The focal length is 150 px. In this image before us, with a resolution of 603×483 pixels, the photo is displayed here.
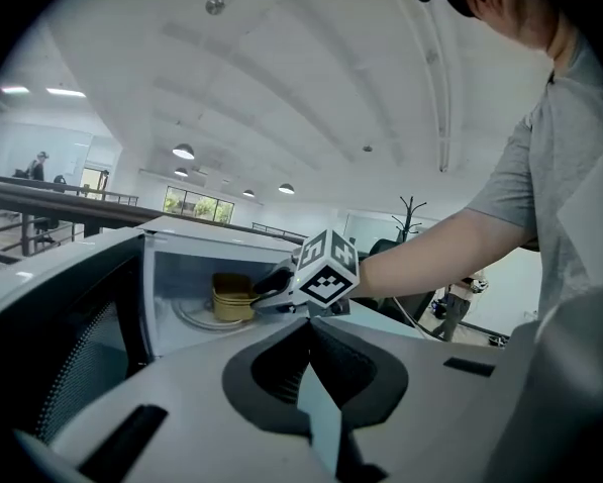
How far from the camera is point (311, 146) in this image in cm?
392.7

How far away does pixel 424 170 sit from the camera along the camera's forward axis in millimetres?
3055

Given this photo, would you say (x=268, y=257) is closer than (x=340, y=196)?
Yes

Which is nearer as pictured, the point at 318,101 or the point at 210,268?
the point at 210,268

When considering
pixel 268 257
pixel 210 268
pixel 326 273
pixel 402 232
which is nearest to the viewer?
pixel 326 273

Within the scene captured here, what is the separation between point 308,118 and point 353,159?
1.90 meters

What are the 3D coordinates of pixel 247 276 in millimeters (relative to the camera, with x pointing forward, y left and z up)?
(468, 171, -111)

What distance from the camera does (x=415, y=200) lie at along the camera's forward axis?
10.537 ft

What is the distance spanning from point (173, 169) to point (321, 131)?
548.4 centimetres

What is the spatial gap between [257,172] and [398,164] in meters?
5.00

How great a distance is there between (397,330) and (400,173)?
4341 millimetres

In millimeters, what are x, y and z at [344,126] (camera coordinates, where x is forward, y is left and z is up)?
(2914, -963, 2606)

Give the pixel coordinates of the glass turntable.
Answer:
[199, 315]

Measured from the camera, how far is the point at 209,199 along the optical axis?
18.975 feet

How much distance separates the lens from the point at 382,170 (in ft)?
12.55

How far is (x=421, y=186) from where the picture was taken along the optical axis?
10.210 ft

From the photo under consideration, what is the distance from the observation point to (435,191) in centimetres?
286.7

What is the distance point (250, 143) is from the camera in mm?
4124
